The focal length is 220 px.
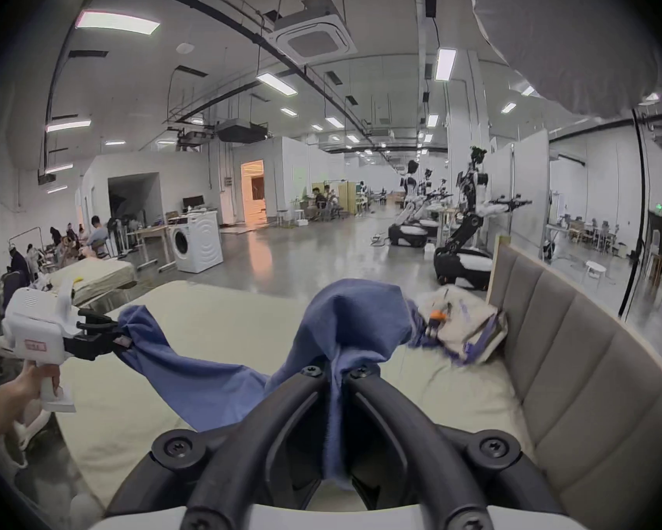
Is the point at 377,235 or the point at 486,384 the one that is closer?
the point at 486,384

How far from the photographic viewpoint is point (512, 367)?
467 millimetres

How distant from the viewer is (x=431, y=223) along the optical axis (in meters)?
4.32

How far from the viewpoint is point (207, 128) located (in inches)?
225.37

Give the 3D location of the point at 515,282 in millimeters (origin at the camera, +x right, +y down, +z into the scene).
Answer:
(587, 53, 544)

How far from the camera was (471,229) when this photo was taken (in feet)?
6.64

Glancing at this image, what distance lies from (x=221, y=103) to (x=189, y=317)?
7.67 metres

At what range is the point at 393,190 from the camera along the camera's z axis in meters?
7.14

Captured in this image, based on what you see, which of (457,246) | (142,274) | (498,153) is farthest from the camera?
(142,274)

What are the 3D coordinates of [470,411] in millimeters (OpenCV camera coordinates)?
(352, 371, 404)

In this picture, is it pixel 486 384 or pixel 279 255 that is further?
pixel 279 255

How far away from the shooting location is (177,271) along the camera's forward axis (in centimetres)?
299.4

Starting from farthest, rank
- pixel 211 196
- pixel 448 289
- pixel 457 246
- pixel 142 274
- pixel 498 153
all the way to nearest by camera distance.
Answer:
pixel 211 196 → pixel 142 274 → pixel 498 153 → pixel 457 246 → pixel 448 289

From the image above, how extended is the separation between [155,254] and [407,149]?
7.96 meters

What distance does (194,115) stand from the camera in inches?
202.14

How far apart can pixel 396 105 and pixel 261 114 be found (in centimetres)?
472.1

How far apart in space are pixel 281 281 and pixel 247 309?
158.4cm

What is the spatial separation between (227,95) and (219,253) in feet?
13.24

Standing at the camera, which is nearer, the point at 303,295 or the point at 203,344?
the point at 203,344

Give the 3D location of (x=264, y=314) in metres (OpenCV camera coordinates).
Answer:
(-0.302, 0.222, 0.960)

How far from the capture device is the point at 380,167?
23.160ft

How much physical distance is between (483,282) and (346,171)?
654.9 centimetres

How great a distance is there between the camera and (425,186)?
152.03 inches
